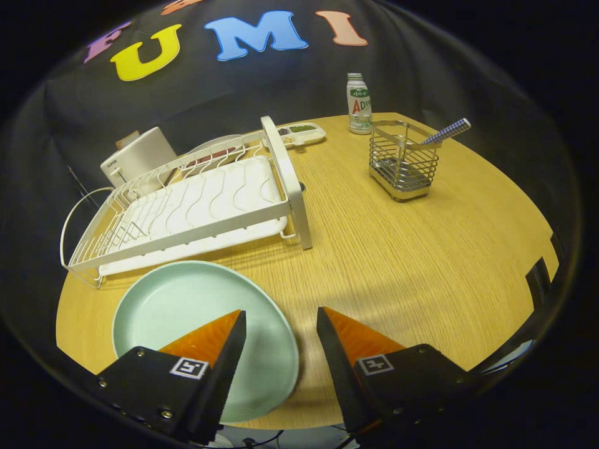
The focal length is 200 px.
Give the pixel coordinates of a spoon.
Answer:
(447, 131)

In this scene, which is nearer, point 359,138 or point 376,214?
point 376,214

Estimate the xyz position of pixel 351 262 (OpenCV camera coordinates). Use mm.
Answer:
(58, 48, 216)

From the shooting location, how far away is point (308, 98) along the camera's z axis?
2.249ft

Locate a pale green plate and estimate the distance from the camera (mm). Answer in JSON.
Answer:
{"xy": [176, 312], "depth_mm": 185}

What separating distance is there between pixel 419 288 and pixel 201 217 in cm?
34.2

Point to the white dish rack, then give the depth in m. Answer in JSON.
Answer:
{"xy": [201, 206], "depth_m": 0.353}

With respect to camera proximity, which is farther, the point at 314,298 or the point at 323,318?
the point at 314,298

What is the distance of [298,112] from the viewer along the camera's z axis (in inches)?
28.40

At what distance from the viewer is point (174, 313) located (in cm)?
18.4

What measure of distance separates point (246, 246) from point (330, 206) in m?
0.139

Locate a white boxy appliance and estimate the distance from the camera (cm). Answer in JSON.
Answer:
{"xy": [140, 156], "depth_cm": 34.8}

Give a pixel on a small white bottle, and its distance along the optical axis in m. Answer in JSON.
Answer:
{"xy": [359, 103], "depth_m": 0.406}

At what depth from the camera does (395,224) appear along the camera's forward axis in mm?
251

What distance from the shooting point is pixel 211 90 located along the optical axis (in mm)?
548

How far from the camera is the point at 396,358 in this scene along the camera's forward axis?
6.5 centimetres

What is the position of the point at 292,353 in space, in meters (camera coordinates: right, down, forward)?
(-0.003, 0.120, 0.135)

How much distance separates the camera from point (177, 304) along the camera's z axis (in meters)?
0.193

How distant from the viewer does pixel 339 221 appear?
0.274m

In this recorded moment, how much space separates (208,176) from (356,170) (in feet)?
1.062

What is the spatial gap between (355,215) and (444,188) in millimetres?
198

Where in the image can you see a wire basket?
[403, 164]

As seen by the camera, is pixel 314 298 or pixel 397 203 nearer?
pixel 314 298
